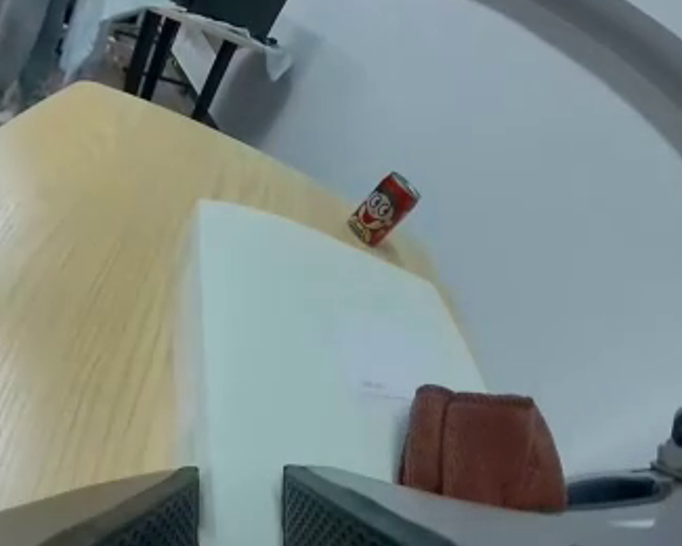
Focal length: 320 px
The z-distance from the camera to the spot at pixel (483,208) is 0.944 m.
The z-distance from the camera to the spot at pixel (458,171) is 1.001 m.
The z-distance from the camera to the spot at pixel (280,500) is 0.108 m.
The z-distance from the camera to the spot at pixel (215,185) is 0.305 m.
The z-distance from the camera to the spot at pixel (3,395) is 0.084 m.
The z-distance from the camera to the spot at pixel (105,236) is 0.181 m.
